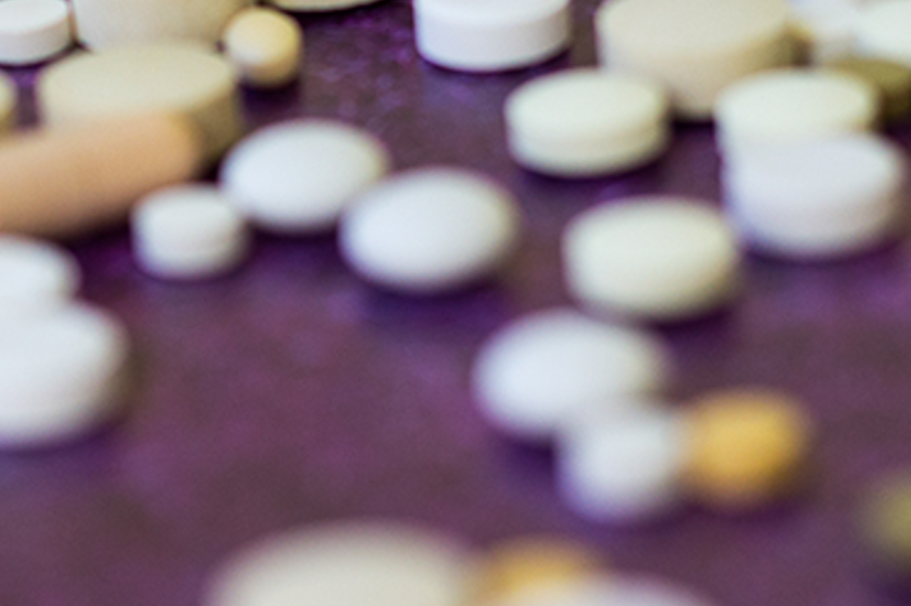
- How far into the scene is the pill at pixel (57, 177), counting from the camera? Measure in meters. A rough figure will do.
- around 0.18 meters
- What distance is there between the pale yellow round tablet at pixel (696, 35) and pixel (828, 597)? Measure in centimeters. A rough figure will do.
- around 5 centimeters
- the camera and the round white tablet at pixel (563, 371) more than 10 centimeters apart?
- yes
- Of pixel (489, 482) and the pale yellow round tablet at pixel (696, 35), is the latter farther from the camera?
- yes
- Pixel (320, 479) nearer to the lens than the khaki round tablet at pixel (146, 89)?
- yes
